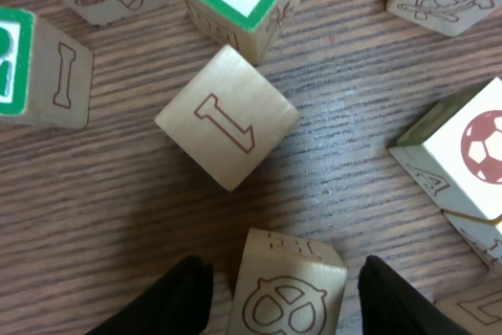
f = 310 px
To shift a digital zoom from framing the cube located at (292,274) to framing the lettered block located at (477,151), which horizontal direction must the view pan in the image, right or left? Right
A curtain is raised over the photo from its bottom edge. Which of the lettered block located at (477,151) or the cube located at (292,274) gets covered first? The cube
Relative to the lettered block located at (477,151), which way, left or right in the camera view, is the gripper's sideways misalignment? Left
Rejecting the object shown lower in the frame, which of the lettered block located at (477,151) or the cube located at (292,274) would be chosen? The lettered block
